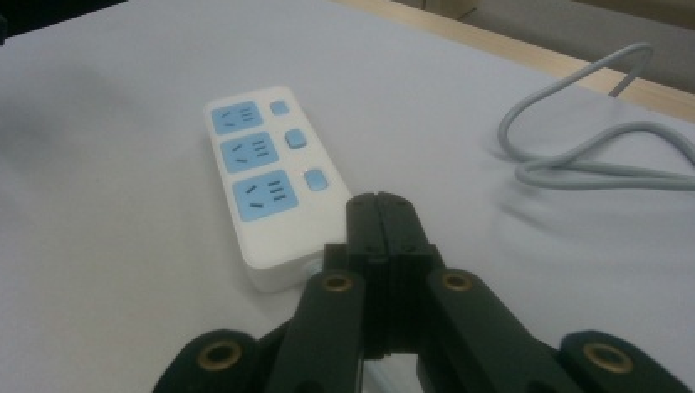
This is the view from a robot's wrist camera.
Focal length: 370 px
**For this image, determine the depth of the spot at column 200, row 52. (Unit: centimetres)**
39.4

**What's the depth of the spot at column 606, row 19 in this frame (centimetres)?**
180.4

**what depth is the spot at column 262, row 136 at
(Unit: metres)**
0.256

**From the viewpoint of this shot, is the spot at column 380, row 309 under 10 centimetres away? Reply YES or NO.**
YES

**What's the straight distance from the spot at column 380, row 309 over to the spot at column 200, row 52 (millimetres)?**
397

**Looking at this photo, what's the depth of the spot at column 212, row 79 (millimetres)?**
358

